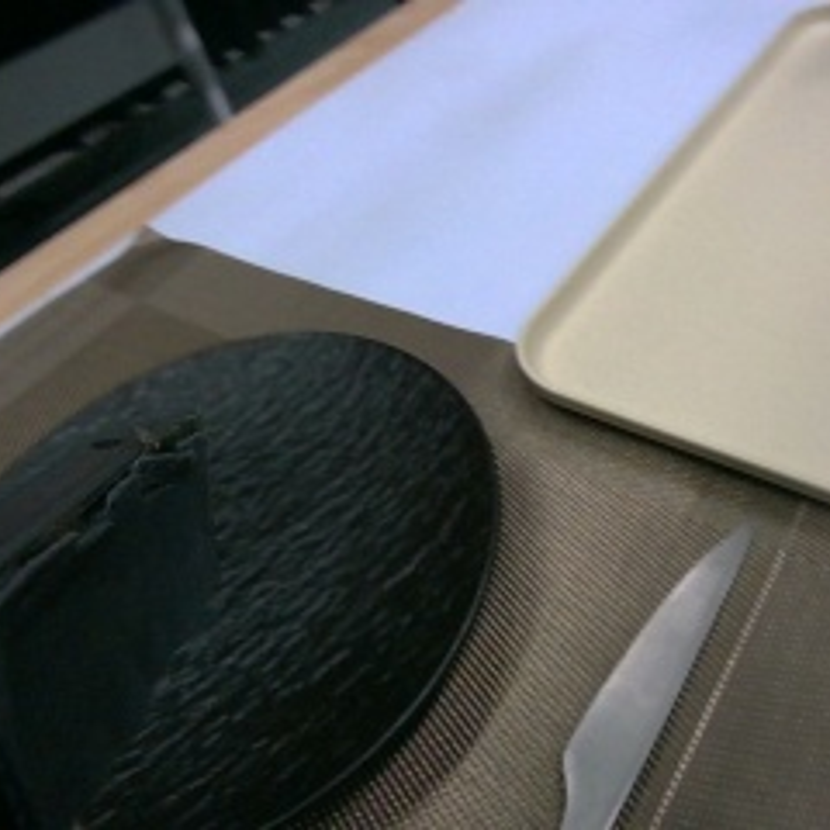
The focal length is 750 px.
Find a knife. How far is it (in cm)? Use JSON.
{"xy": [627, 717], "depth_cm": 21.2}
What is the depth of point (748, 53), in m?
0.48
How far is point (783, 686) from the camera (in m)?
0.21
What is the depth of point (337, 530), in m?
0.27
